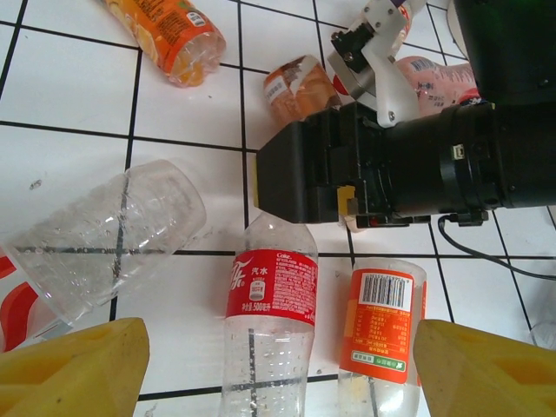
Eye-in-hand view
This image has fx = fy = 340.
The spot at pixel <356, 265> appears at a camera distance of 0.295 m.
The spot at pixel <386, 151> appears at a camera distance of 0.191 m.
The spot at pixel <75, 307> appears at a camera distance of 0.190 m.
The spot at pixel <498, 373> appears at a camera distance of 0.063 m.
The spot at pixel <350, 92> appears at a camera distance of 0.222 m.
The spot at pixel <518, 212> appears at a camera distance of 0.416 m.
